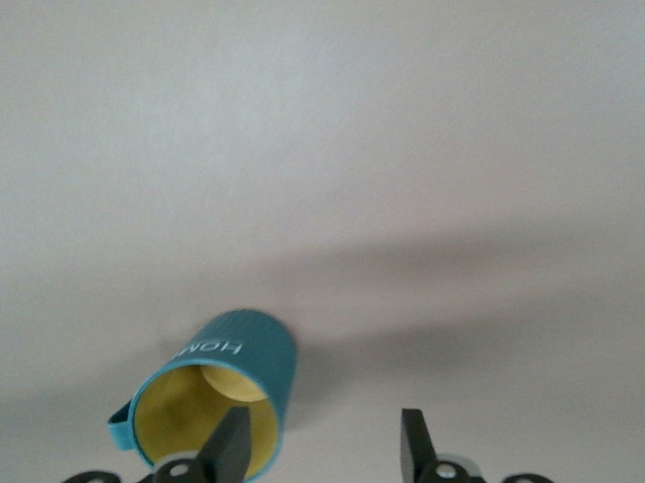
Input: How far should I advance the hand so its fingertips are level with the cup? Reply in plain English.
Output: 3.4 inches.
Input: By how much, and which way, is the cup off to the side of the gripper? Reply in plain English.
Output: Just about 2.2 inches to the left.
